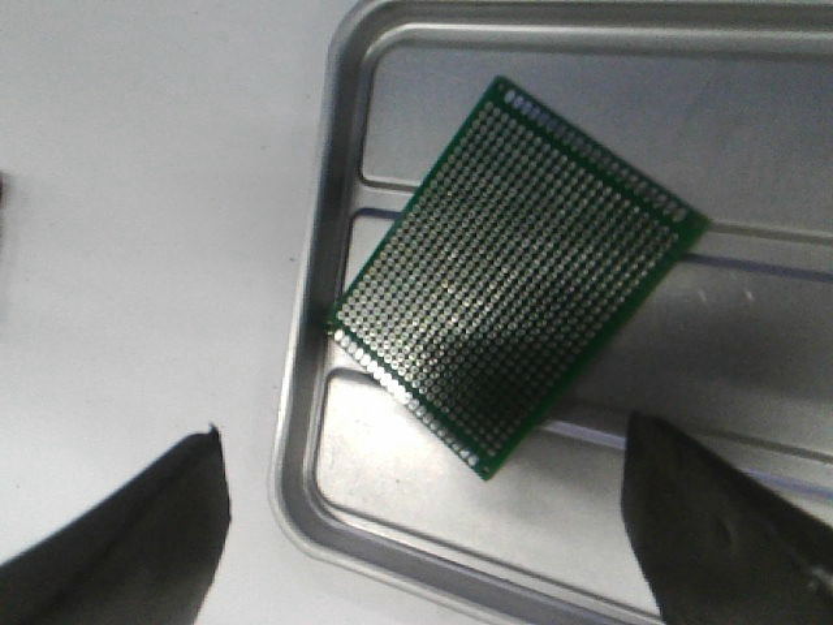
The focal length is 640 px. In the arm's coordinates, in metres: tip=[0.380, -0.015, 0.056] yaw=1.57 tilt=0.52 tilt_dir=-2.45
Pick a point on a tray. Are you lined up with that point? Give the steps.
Tray: pixel (710, 97)
Spot straight below the gripper: (491, 430)
Offset right in the picture ≈ 0.052 m
Offset up in the picture ≈ 0.074 m
Picture right, in the arm's axes = (cos(yaw), sin(yaw)) = (cos(1.57), sin(1.57)) = (0.001, 1.000)
Picture up, in the arm's axes = (-sin(yaw), cos(yaw)) = (-1.000, 0.001)
Move = offset right · picture right + offset up · picture up = 0.052 · (0.001, 1.000) + 0.074 · (-1.000, 0.001) = (-0.074, 0.052) m
Goal = tip + move = (0.380, -0.015) + (-0.074, 0.052) = (0.306, 0.037) m
Length of the move = √((-0.074)² + 0.052²) = 0.090 m
Lined up (within 0.02 m)? 0.090 ≥ 0.02, so no
